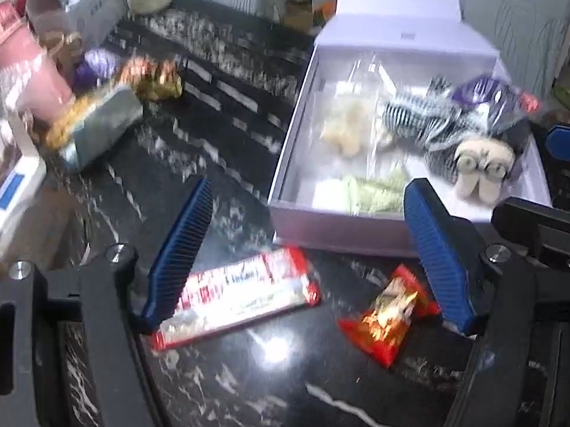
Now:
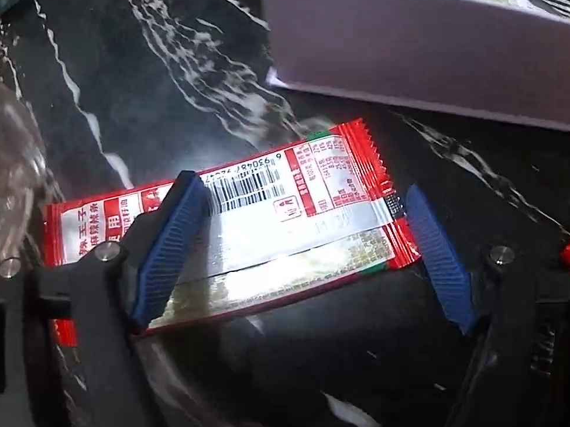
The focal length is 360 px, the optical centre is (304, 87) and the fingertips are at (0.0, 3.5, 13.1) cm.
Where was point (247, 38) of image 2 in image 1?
[260, 213]
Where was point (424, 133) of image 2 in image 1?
[351, 264]
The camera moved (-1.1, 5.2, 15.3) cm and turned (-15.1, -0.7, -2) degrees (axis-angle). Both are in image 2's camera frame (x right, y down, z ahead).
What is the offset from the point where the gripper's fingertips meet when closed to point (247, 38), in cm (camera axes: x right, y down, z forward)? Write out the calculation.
Same point in image 1: (260, 213)
Lens distortion: too large to triangulate
Depth ≈ 17.6 cm
Right of the camera = (x − centre x) × depth ÷ focal length = (247 − 304) × 17.6 ÷ 360 = -2.8 cm
Down from the camera = (y − centre y) × depth ÷ focal length = (38 − 87) × 17.6 ÷ 360 = -2.4 cm
Offset = (right, down, depth) − fingertips = (-2.8, -2.4, 17.6) − (0.0, 3.5, 13.1) = (-2.8, -5.9, 4.5) cm
Would the fingertips close on that exact spot? no
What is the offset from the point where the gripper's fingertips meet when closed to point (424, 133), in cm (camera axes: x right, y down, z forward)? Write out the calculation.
Same point in image 1: (351, 264)
Lens distortion: large, but it has little effect on this depth
Corrected for the turn = (351, 264) rotated by (15.1, 0.7, 2) degrees = (347, 159)
Shift in x = 347 − 424 = -77 px
Pixels from centre = 347 − 304 = 43 px
Depth = (focal length × move right − pixels from centre × move ahead) ÷ shift = (360 × (-1.1) − 43 × 15.3) ÷ (-77) = (-396 − 657.9) ÷ (-77) = -1053.9 ÷ (-77) = 13.7 cm
Right of the camera ≈ 4.7 cm
Down from the camera ≈ 1.8 cm
Offset = (right, down, depth) − fingertips = (4.7, 1.8, 13.7) − (0.0, 3.5, 13.1) = (4.7, -1.7, 0.6) cm
Would the fingertips close on that exact spot? maybe
